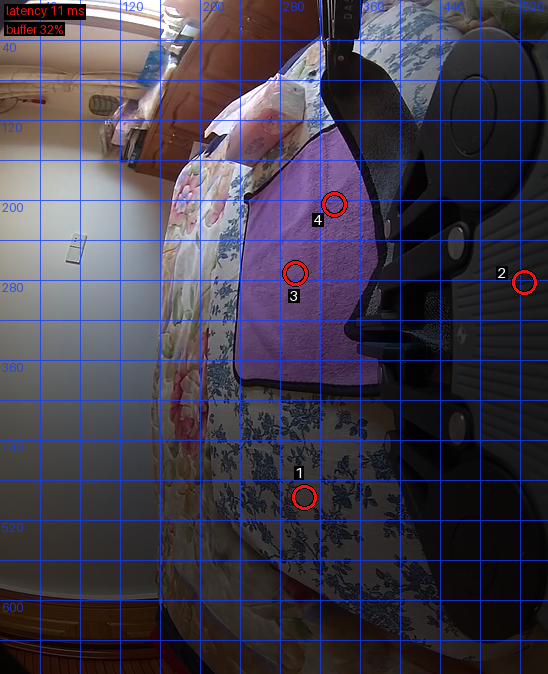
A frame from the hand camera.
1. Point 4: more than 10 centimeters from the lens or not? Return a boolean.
true
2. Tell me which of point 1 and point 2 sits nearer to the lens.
point 2
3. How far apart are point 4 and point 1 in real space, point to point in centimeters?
about 27.6 centimeters
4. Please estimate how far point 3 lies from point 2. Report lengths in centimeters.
about 28.4 centimeters
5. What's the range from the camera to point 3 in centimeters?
about 31.8 centimeters
